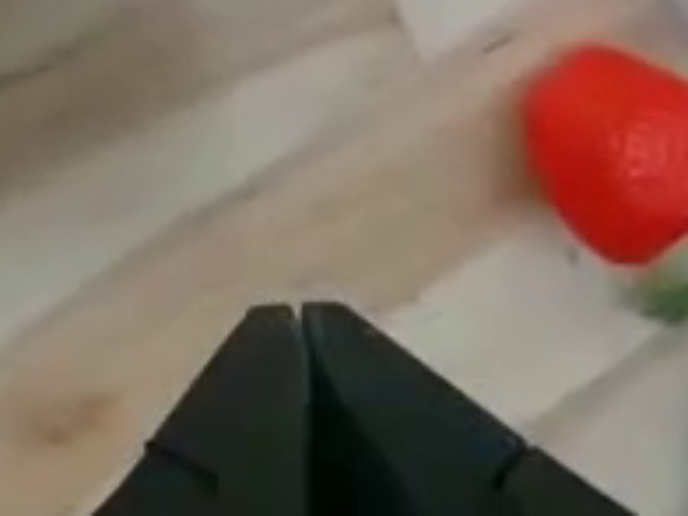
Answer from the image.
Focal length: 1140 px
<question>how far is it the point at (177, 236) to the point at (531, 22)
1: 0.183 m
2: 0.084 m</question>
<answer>2</answer>
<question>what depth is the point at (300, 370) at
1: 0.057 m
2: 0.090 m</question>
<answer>2</answer>
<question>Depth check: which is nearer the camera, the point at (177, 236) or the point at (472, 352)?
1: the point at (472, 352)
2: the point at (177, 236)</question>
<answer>2</answer>
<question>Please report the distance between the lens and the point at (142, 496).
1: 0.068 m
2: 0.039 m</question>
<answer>1</answer>
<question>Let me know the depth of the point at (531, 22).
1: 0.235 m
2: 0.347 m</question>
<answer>1</answer>
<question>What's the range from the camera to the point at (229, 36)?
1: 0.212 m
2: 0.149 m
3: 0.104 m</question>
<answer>1</answer>
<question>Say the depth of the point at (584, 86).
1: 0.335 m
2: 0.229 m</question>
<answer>2</answer>
